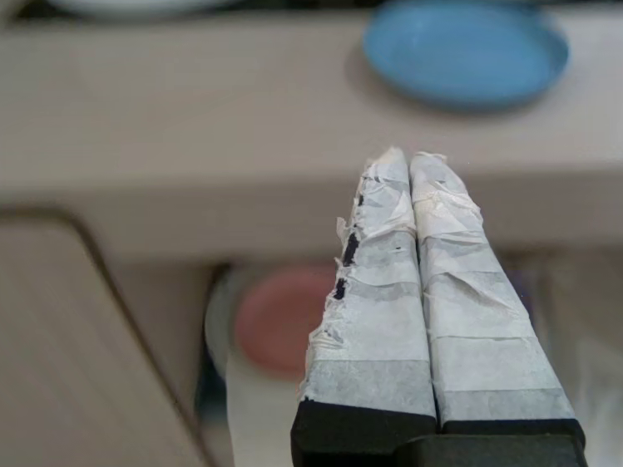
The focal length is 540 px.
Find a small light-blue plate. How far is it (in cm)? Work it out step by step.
Location: (471, 52)
Endpoints: (364, 41), (566, 65)
Apparent size = sqrt((566 - 364)^2 + (65 - 41)^2) = 203 px
Physical size: about 19.2 cm
Distance = focal length * physical size / apparent size = 540 * 19.2 / 203 = 51.1 cm
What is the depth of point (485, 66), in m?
0.52
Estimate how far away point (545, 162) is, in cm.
41.7
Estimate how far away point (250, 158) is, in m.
0.43
